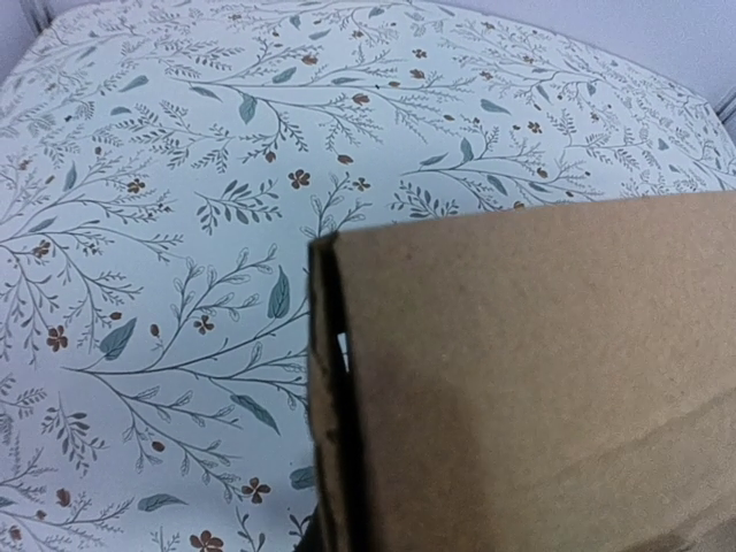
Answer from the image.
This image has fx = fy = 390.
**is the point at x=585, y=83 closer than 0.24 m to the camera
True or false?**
false

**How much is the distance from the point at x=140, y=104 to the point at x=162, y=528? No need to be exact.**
About 0.34 m, straight-line.

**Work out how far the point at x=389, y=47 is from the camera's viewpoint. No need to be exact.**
The depth is 0.37 m.

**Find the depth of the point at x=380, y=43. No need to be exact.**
0.37 m from the camera.

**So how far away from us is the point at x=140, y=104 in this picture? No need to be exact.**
It's about 0.30 m away.

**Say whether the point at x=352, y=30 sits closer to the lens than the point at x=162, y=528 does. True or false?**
false

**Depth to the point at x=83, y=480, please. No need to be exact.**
It's about 0.17 m away.

